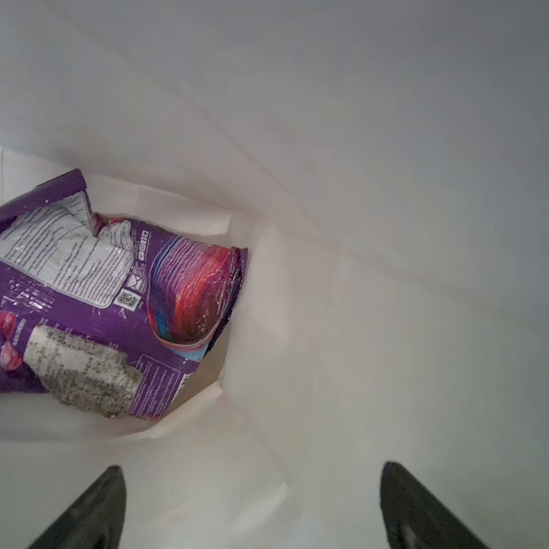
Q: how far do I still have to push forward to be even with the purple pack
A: Roughly 10.1 centimeters
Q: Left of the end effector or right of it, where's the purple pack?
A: Left
